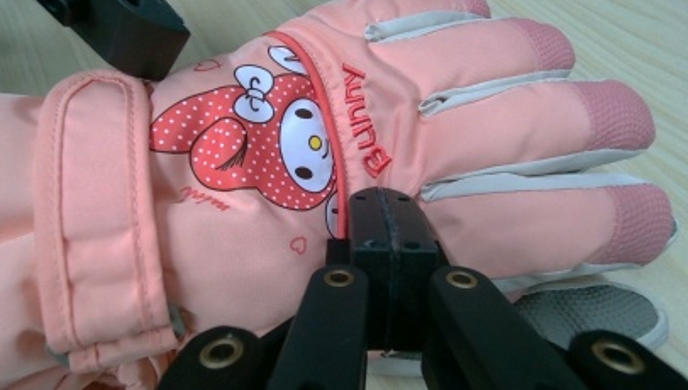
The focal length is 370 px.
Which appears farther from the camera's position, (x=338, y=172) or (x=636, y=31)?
(x=636, y=31)

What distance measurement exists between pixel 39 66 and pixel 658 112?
34.6 centimetres

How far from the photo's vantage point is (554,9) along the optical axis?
21.9 centimetres

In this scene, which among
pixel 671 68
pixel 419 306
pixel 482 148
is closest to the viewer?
pixel 419 306

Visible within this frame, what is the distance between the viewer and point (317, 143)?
0.10 m

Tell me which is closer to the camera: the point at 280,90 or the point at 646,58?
the point at 280,90

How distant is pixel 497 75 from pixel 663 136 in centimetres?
13.5

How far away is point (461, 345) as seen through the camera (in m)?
0.05

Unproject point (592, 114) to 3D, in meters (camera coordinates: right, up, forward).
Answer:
(0.063, 0.020, 0.092)

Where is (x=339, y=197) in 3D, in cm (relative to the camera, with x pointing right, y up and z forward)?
(-0.1, -0.1, 9.5)

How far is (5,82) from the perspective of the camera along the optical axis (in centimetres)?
21.7

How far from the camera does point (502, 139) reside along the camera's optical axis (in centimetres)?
9.3

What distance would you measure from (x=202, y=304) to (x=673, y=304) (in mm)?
170

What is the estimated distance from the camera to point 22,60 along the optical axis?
0.23m

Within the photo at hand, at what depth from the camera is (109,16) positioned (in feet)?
0.31

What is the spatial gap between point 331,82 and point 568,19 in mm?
187

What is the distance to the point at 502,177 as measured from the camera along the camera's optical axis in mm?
95

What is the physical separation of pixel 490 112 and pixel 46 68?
25.8 cm

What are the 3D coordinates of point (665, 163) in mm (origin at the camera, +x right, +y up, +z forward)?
(148, 14, 169)

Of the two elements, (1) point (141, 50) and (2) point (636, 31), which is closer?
(1) point (141, 50)

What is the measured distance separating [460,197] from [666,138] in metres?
0.15

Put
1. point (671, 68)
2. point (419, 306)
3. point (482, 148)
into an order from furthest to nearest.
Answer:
point (671, 68) → point (482, 148) → point (419, 306)

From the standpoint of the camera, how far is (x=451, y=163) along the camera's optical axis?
0.10 metres
